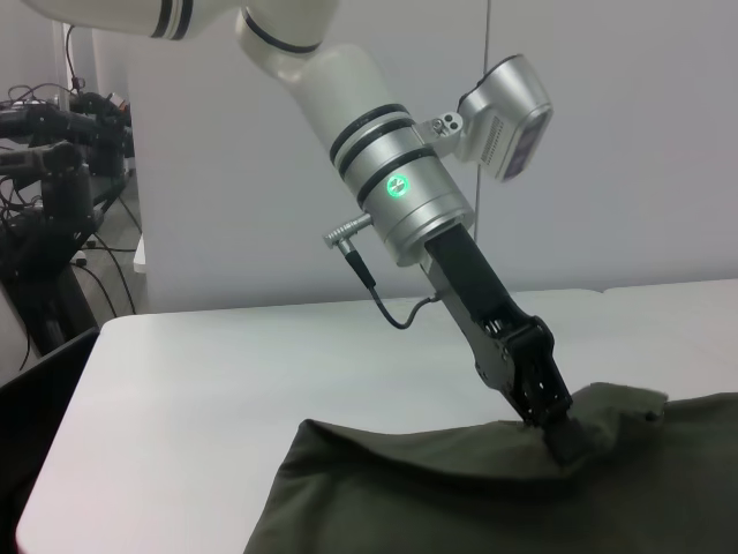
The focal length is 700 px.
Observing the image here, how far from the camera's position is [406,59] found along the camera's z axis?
792 mm

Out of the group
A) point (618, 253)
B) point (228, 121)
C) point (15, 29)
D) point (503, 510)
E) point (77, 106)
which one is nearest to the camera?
point (503, 510)

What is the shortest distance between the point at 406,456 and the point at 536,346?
4.77 inches

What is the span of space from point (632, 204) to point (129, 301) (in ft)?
4.701

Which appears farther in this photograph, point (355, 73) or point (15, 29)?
point (15, 29)

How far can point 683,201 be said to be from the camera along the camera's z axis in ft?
3.003

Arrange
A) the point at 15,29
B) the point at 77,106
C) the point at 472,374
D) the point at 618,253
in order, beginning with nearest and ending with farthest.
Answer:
the point at 472,374 → the point at 618,253 → the point at 77,106 → the point at 15,29

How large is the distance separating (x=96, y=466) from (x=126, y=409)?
0.279ft

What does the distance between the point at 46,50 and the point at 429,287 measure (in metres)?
2.051

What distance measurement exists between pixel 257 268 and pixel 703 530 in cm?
56.2

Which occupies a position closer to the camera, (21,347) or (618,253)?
(618,253)

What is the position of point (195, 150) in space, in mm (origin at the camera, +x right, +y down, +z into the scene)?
(-202, -145, 786)

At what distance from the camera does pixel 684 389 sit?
619mm

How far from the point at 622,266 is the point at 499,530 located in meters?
0.594

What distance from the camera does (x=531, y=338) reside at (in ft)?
1.400

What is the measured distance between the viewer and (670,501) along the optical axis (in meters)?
0.446

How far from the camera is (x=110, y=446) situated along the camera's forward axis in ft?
1.712

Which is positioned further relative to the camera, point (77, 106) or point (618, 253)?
point (77, 106)

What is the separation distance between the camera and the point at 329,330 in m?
0.746

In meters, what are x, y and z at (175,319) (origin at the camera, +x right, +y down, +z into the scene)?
(-0.221, 0.043, 0.777)

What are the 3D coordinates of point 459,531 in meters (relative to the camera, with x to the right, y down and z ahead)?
(0.049, 0.147, 0.412)

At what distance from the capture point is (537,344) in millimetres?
428

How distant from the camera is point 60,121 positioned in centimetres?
140.2
